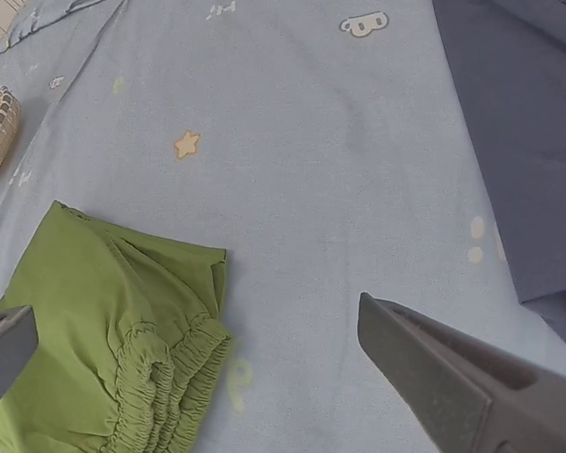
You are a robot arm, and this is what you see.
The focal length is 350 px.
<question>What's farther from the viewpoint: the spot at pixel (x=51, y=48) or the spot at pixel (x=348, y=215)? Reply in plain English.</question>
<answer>Of the spot at pixel (x=51, y=48) and the spot at pixel (x=348, y=215), the more distant from the viewpoint is the spot at pixel (x=51, y=48).</answer>
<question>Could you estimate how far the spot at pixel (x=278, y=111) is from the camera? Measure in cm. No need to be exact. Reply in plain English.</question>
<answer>The depth at the spot at pixel (x=278, y=111) is 34 cm.</answer>
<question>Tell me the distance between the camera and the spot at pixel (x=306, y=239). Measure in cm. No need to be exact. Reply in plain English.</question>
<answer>The depth of the spot at pixel (x=306, y=239) is 28 cm.</answer>
